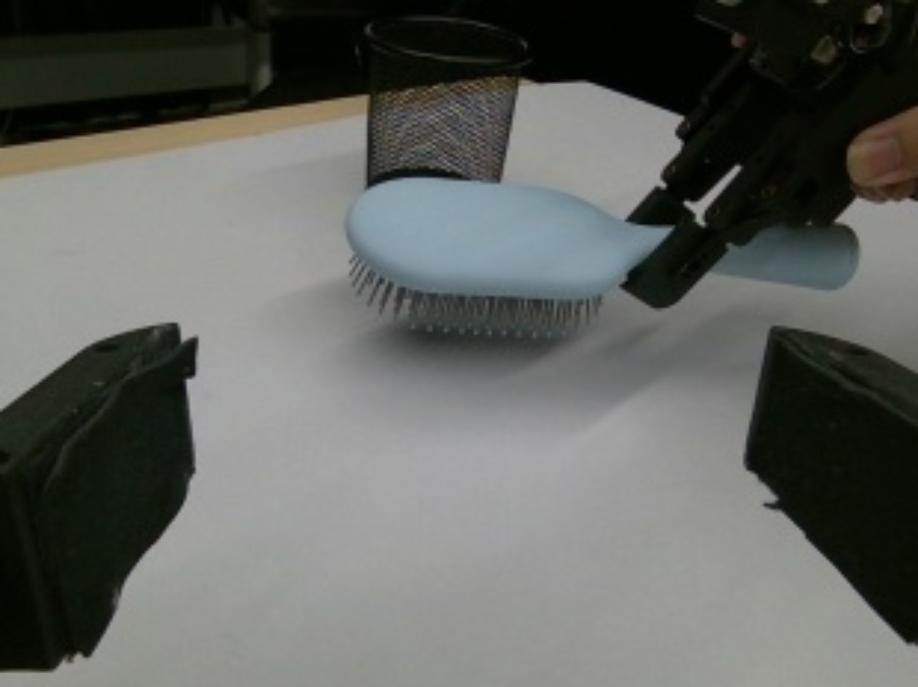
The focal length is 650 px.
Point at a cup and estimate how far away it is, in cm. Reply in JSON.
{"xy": [445, 60], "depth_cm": 30.8}
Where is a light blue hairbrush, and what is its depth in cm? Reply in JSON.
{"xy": [487, 259], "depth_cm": 24.9}
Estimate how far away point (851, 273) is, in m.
0.273
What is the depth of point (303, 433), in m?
0.241
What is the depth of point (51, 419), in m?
0.069
